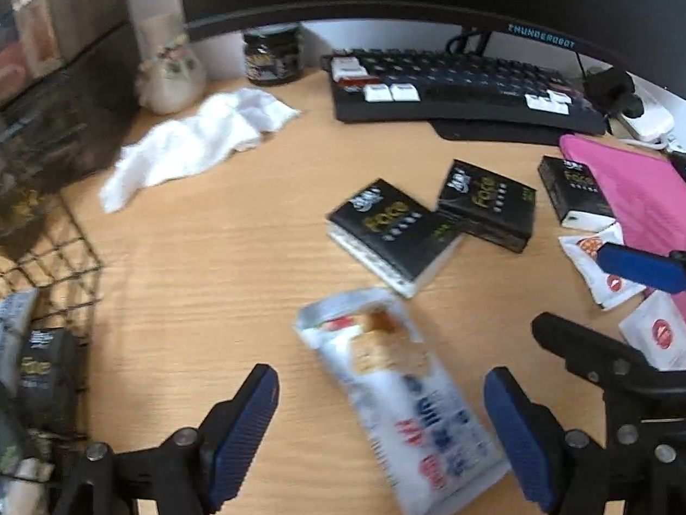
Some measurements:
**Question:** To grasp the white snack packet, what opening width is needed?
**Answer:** 42 mm

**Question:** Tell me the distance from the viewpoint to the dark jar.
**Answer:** 270 mm

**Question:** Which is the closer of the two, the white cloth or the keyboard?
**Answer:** the white cloth

